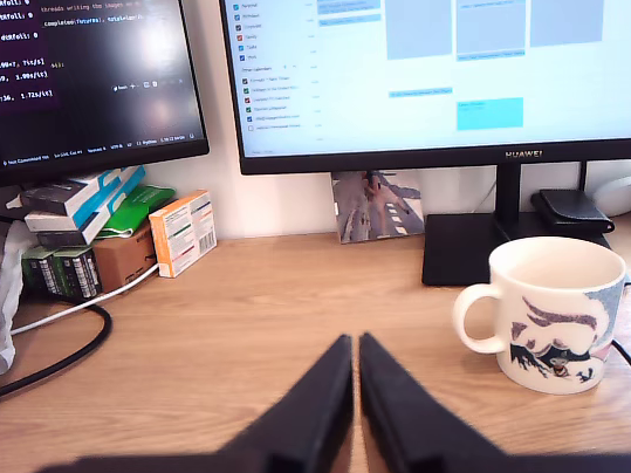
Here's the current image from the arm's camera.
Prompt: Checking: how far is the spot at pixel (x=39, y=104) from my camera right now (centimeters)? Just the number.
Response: 49.9

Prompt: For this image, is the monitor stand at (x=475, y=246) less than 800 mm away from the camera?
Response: Yes

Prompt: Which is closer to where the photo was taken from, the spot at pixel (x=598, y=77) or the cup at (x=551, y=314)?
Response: cup at (x=551, y=314)

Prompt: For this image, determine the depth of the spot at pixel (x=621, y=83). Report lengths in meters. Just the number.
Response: 0.421

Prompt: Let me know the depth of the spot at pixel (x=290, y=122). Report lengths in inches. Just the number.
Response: 19.5

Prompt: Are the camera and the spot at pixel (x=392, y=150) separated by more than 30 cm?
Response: Yes

